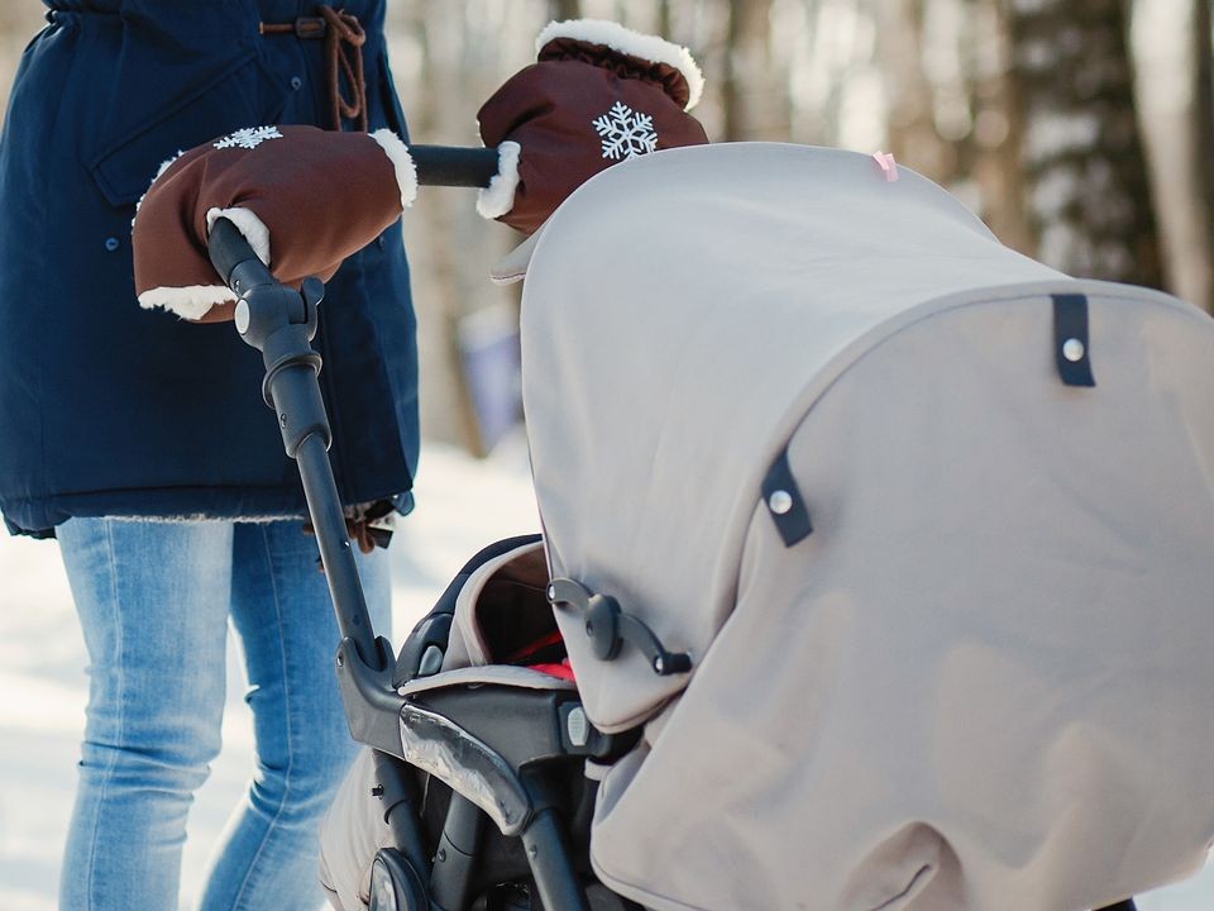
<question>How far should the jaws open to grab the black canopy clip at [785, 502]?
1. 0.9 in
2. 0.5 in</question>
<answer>1.</answer>
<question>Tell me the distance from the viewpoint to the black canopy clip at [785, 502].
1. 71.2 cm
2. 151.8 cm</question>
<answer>2.</answer>
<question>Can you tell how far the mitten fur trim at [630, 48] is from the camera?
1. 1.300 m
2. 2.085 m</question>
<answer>2.</answer>
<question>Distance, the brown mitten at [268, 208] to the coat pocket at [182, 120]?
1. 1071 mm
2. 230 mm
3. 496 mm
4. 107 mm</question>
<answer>2.</answer>
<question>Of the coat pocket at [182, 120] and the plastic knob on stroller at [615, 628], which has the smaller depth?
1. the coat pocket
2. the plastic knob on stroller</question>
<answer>2.</answer>
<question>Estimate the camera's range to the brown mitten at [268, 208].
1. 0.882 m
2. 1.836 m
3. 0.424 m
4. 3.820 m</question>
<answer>2.</answer>
